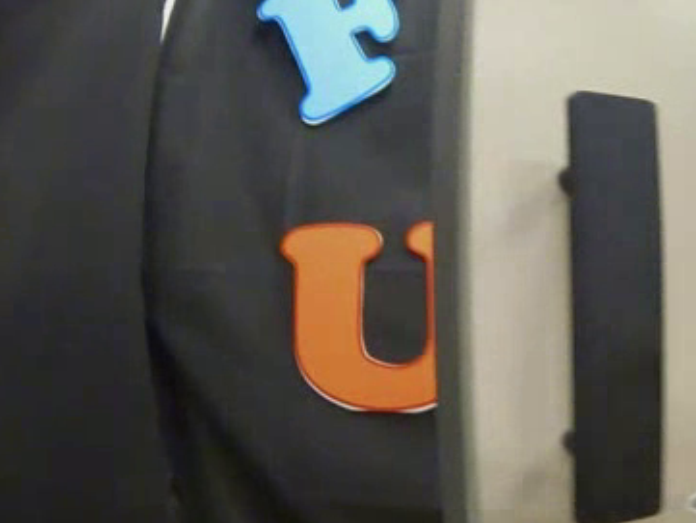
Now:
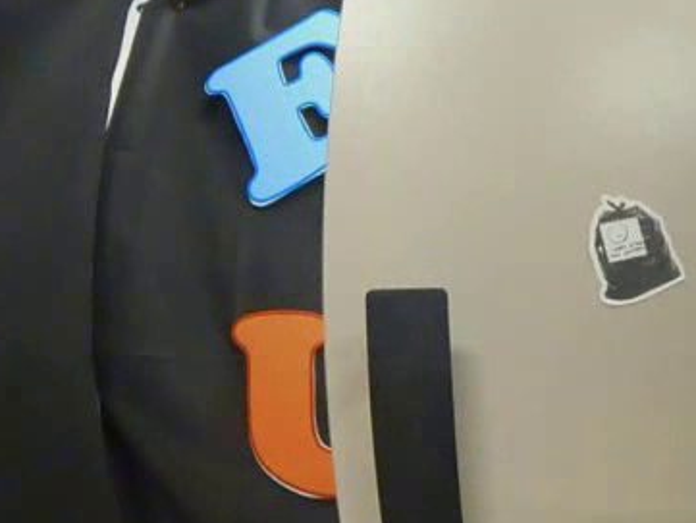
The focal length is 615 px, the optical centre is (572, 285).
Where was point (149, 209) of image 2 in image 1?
[201, 130]
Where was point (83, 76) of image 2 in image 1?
[135, 5]
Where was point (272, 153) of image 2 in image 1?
[325, 74]
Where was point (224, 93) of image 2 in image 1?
[277, 18]
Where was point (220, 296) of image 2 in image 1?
[270, 211]
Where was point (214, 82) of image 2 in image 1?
[267, 8]
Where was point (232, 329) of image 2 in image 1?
[281, 242]
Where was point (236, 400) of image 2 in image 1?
[284, 312]
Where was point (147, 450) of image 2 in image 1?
[192, 365]
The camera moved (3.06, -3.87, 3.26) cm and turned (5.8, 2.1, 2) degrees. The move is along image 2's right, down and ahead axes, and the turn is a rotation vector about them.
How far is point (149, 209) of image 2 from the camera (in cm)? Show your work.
Same point in image 1: (201, 130)
Lens distortion: too large to triangulate
Depth ≈ 76.8 cm
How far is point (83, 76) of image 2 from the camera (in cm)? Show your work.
Same point in image 1: (135, 5)
Lens distortion: too large to triangulate
Depth ≈ 69.1 cm
